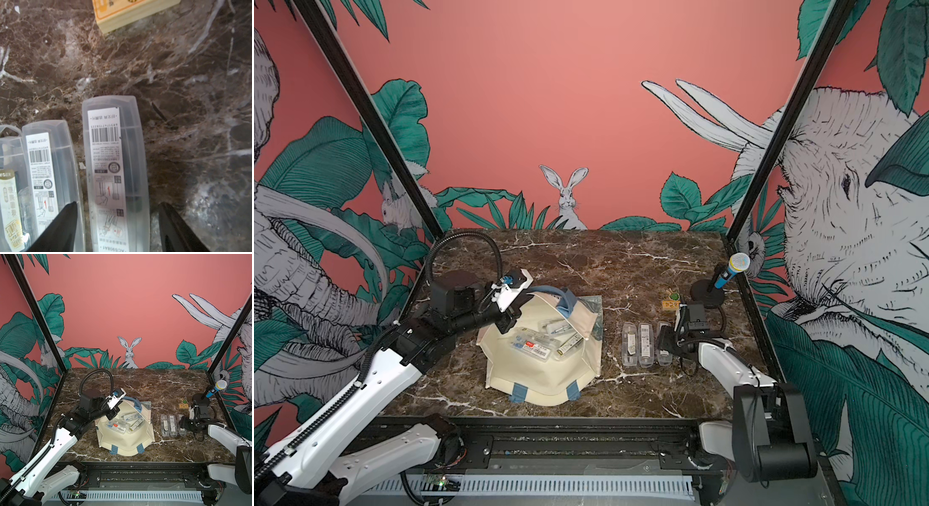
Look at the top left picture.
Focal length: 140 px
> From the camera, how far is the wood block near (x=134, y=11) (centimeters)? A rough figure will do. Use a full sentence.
In camera coordinates, the wood block near (x=134, y=11) has a depth of 10 cm.
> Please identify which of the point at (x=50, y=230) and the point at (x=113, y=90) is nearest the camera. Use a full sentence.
Depth-wise, of the point at (x=50, y=230) and the point at (x=113, y=90), the nearer is the point at (x=50, y=230).
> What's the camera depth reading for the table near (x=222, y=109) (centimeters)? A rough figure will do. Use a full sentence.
In camera coordinates, the table near (x=222, y=109) has a depth of 10 cm.
